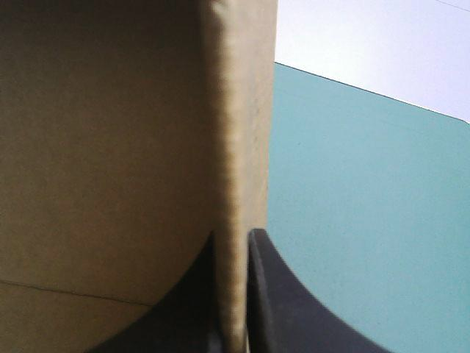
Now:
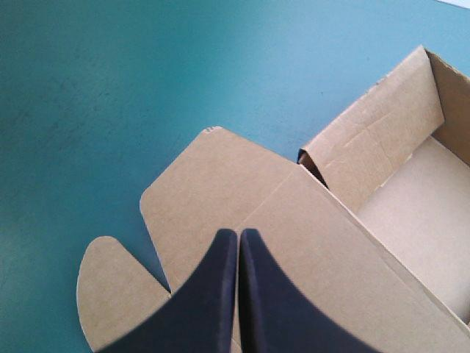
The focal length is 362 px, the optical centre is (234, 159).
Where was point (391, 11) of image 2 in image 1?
[323, 96]
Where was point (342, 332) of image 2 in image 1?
on the gripper
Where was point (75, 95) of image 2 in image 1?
out of view
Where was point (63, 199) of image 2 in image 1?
out of view
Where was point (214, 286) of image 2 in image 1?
on the gripper
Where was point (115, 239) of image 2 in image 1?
out of view
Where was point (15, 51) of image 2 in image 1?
out of view
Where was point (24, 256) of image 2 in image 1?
out of view
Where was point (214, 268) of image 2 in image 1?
on the gripper
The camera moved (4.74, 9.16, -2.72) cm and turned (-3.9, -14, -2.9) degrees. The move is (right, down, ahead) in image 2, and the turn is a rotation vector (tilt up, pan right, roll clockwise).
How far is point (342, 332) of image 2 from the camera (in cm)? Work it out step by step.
In image 1: it moves with the camera, so can't triangulate
Depth by eye ~ 6.7 cm
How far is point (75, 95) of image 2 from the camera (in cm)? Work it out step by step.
In image 1: out of view, so can't triangulate
Depth by eye ~ 48.3 cm
